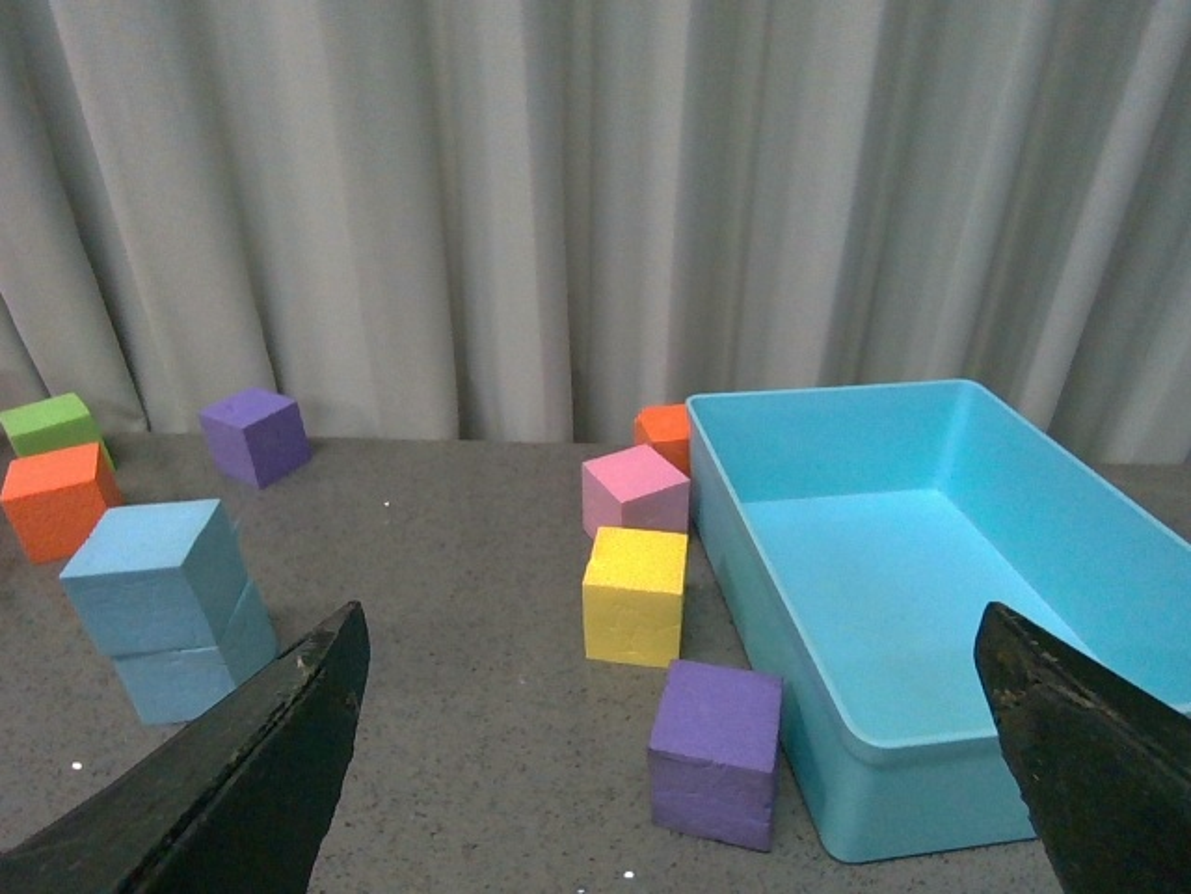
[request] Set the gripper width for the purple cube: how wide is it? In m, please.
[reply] Approximately 0.058 metres
